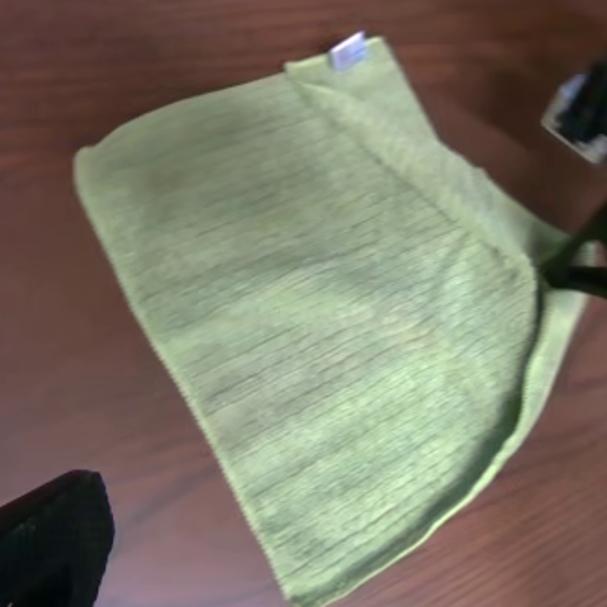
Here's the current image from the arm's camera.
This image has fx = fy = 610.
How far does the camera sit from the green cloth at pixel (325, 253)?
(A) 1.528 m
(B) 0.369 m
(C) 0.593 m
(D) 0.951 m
B
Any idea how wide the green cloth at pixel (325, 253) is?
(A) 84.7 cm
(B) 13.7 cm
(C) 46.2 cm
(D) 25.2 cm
D
